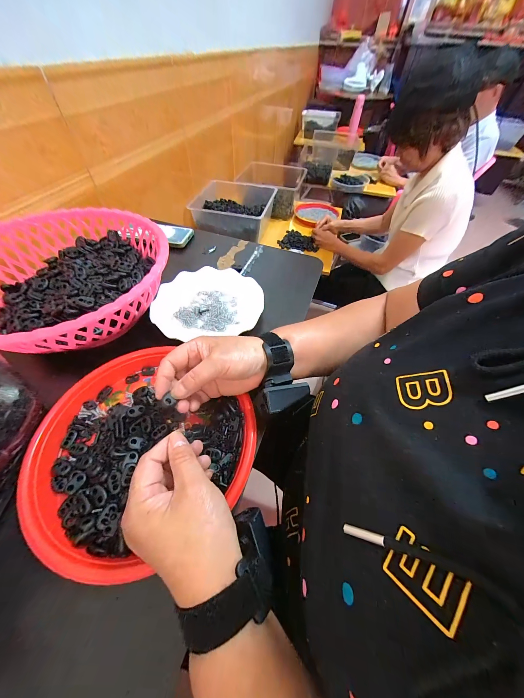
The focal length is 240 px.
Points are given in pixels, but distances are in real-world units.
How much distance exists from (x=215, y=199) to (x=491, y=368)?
1181 mm

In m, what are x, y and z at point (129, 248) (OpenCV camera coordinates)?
(-0.238, -0.181, 0.426)

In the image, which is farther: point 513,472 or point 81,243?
point 81,243

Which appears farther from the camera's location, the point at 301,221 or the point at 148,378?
the point at 301,221

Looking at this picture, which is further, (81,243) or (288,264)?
(288,264)

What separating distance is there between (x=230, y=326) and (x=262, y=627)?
1.087 feet

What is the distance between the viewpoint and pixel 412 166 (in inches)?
29.82

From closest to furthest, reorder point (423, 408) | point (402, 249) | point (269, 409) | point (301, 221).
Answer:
point (423, 408)
point (269, 409)
point (402, 249)
point (301, 221)

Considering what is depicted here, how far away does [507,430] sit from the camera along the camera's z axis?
0.467 ft

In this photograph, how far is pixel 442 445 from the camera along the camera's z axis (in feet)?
0.507

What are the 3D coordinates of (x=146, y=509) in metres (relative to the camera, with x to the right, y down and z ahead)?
(-0.085, 0.118, 0.173)

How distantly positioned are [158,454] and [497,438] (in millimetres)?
248

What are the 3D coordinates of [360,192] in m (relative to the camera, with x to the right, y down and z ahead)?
(0.555, -0.881, 1.331)

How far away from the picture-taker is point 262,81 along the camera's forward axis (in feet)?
5.176

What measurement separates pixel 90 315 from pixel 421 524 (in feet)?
1.140

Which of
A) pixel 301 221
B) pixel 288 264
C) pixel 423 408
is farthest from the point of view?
pixel 301 221

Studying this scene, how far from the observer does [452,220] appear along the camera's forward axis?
28.88 inches

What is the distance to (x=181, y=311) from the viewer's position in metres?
0.411

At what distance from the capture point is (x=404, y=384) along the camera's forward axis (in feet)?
0.610

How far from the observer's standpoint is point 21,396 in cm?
25.4

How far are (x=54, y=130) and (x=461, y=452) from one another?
29.44 inches

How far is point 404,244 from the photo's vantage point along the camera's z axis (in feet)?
2.575

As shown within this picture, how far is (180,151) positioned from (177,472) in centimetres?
103.9
